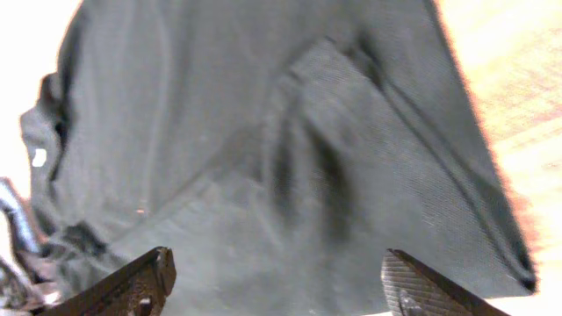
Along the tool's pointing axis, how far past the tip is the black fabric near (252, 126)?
approximately 10.6 cm
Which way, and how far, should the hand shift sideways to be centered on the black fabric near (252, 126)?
left by 1.7 cm
